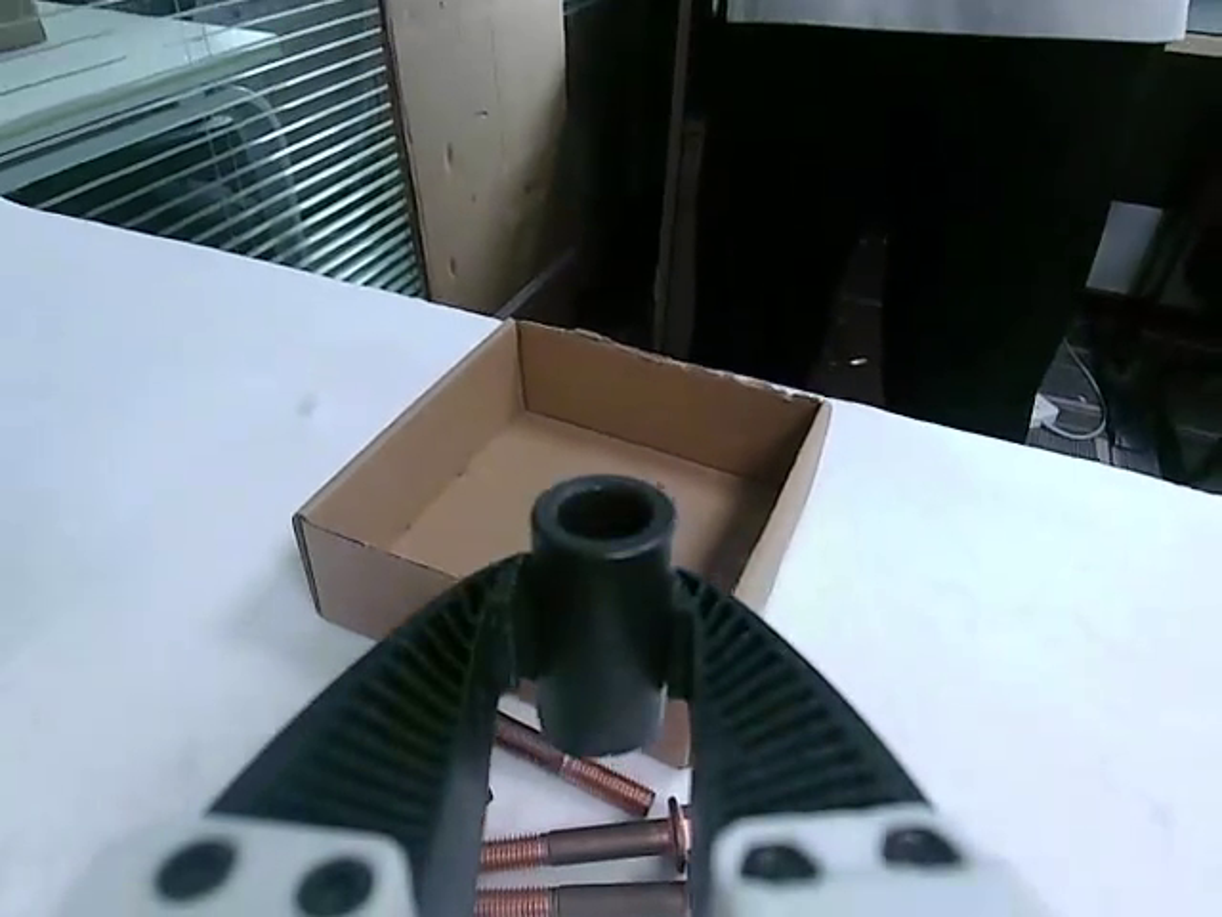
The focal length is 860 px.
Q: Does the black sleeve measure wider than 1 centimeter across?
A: Yes.
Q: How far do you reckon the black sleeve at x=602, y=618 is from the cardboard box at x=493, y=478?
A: approx 27.1 centimeters
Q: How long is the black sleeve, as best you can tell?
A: Somewhere around 4.5 centimeters.
